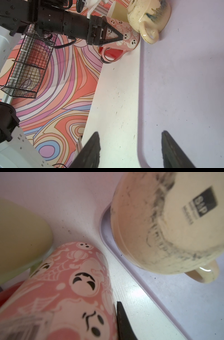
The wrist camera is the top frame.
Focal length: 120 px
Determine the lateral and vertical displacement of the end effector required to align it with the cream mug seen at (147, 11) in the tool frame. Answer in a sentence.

Lining up the fingers on the cream mug seen at (147, 11) means moving them 4.6 cm right and 7.6 cm up.

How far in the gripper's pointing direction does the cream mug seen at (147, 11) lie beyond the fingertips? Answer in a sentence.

Moving straight along its axis, the tool tip reaches the level of the cream mug seen at (147, 11) after 23.1 cm.

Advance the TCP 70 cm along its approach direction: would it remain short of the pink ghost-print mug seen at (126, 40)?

no

